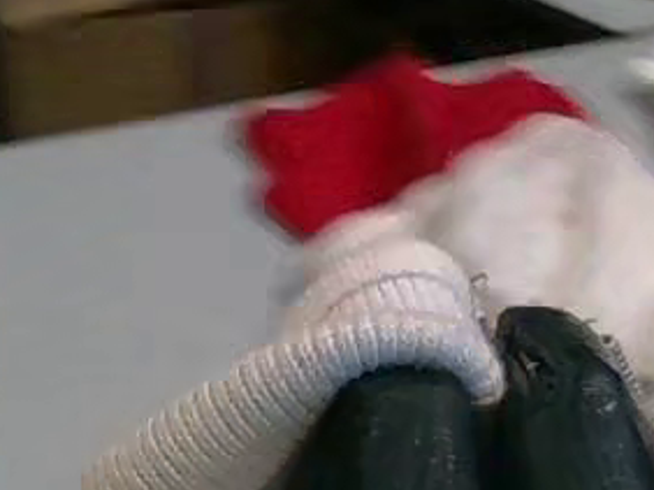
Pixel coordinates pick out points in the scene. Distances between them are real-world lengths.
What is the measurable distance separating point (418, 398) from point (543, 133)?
15.14 inches

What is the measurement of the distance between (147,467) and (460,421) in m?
0.028

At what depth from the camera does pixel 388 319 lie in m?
0.078

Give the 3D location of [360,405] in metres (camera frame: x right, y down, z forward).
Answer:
(0.003, 0.012, 0.072)

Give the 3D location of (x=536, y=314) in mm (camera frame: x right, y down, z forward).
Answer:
(20, 7, 87)

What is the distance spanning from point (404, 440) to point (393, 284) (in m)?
0.021

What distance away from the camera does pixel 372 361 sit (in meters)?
0.075

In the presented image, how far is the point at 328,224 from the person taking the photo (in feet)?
1.575

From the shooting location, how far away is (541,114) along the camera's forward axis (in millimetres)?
554

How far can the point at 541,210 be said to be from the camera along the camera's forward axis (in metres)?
0.386

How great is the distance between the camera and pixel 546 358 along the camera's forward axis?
0.080 meters

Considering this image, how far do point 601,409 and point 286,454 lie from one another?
25mm

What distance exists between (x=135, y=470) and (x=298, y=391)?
18mm

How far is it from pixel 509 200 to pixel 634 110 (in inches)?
11.39

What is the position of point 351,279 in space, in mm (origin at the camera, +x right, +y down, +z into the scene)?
(2, 4, 91)

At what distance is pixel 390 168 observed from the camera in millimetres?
504

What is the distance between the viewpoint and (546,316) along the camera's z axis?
8.7cm

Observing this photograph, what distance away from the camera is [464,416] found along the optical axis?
0.074 m
